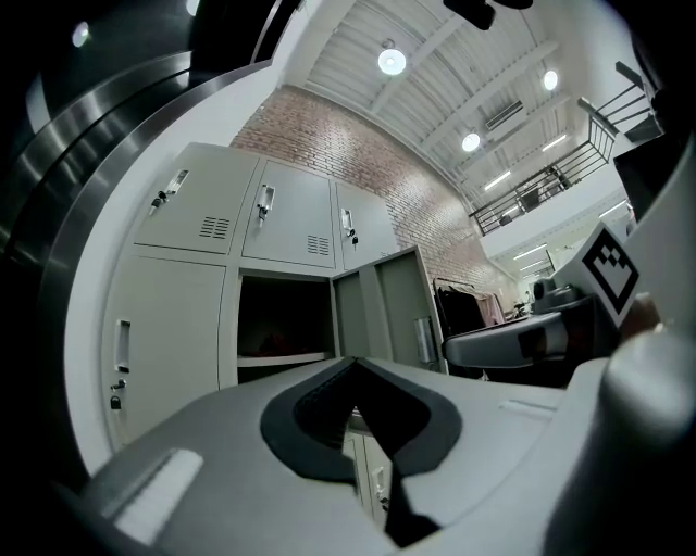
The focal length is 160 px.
Can you see whether the spot at pixel x=481, y=249 or the spot at pixel x=485, y=182 is farther from the camera?
1) the spot at pixel x=481, y=249 2) the spot at pixel x=485, y=182
Answer: 2)
How far do you reckon the spot at pixel x=208, y=356 is from the spot at pixel x=439, y=223?
1) 9.7m 2) 2.8m 3) 5.2m
Answer: 2)
i need the depth for the spot at pixel x=402, y=161
1) 2.6m 2) 1.3m 3) 0.7m
Answer: 1)
